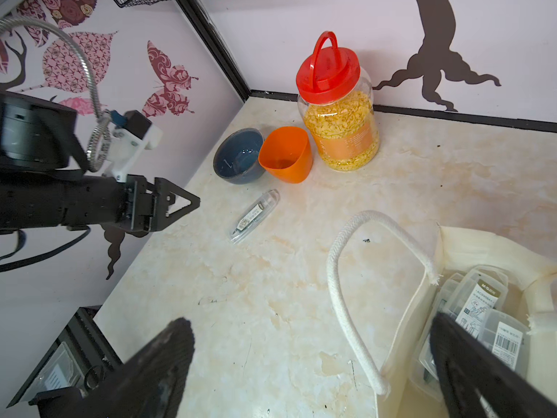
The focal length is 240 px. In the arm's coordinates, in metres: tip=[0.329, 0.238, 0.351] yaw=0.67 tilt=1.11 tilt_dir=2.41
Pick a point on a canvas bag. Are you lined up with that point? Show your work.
Canvas bag: at (483, 253)
Going straight down, the gripper lands at: (388, 367)
Gap right in the image ≈ 0.135 m
Gap up in the image ≈ 0.100 m
Image right, in the arm's axes = (cos(yaw), sin(yaw)) = (cos(0.67), sin(0.67)) = (0.784, 0.621)
Image up, in the arm's axes = (-sin(yaw), cos(yaw)) = (-0.621, 0.784)
Move = gap right * image right + gap up * image up = 0.135 * (0.784, 0.621) + 0.100 * (-0.621, 0.784) = (0.044, 0.162) m
Goal = tip + move = (0.329, 0.238) + (0.044, 0.162) = (0.373, 0.400) m
Distance to move = sqrt(0.044^2 + 0.162^2) = 0.168 m
Lined up (within 0.02 m)? 0.168 >= 0.02, so no
